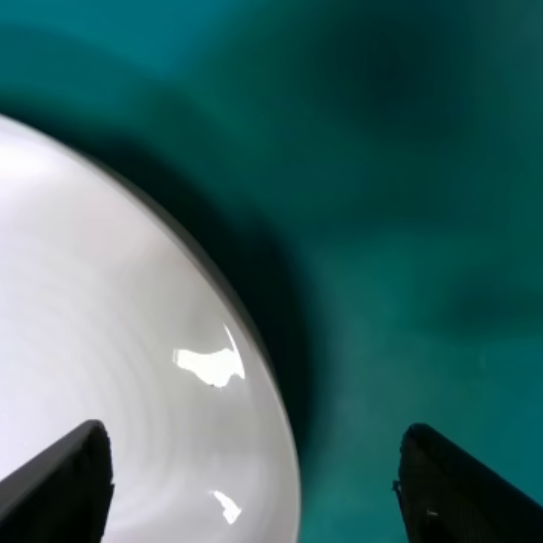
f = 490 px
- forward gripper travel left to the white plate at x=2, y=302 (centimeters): 6.1
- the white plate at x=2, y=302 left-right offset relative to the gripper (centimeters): left 7.8
